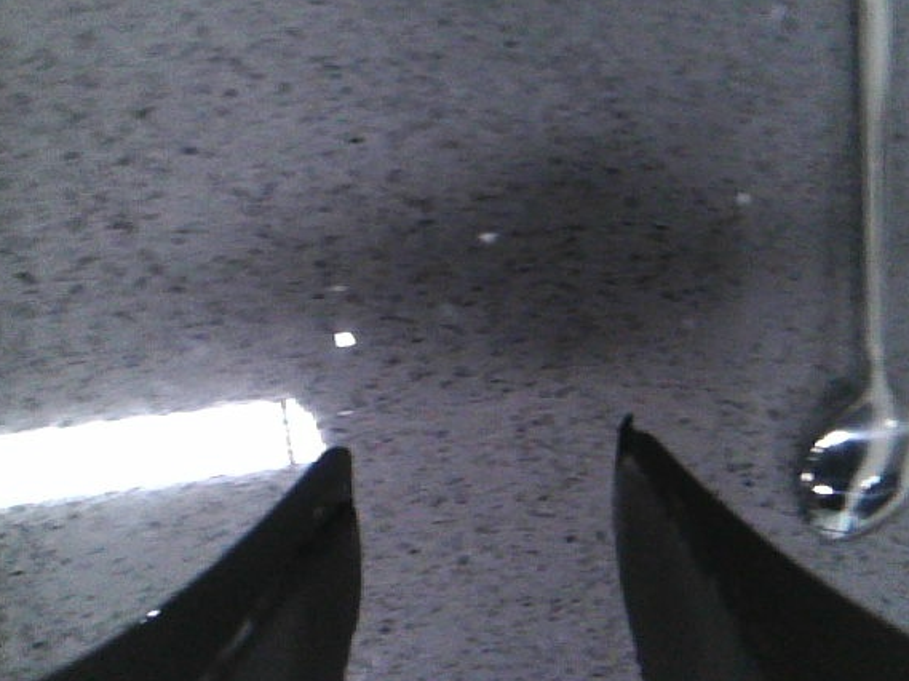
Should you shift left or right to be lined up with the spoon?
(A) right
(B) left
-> (A) right
